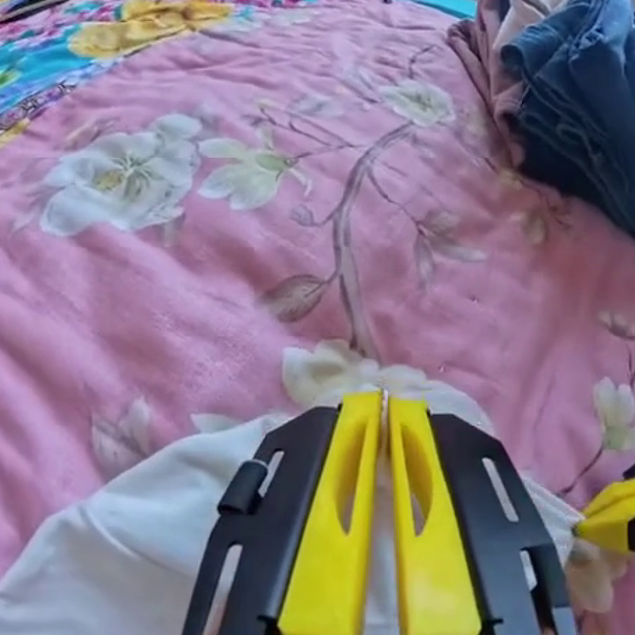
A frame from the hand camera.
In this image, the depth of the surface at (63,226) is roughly 23.1 centimeters.
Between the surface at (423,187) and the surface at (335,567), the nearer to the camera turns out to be the surface at (335,567).
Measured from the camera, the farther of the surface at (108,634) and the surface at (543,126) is the surface at (543,126).
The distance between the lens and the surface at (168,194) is 25.5 centimeters.
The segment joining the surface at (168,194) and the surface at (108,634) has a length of 25.0 centimeters.
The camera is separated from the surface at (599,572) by 15.8 centimeters.
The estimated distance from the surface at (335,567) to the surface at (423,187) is 28.6 centimeters.
